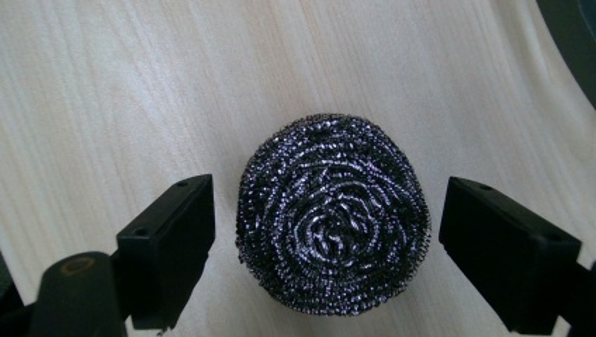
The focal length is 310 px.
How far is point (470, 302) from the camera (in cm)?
12.4
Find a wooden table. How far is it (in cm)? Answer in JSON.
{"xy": [106, 84], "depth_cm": 11.9}
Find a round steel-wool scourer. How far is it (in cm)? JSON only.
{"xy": [332, 214], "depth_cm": 8.3}
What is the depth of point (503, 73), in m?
0.119
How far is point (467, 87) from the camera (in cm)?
12.0
